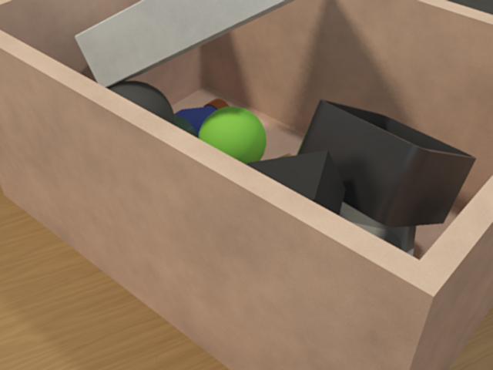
Prompt: i need the depth for the bin at pixel (388,165)
No need to be exact.
Response: 368 millimetres.

Prompt: i need the depth for the surface at (217,18)
No need to be exact.
Response: 434 millimetres.

Prompt: i need the depth for the ball at pixel (235,133)
No need to be exact.
Response: 484 millimetres.

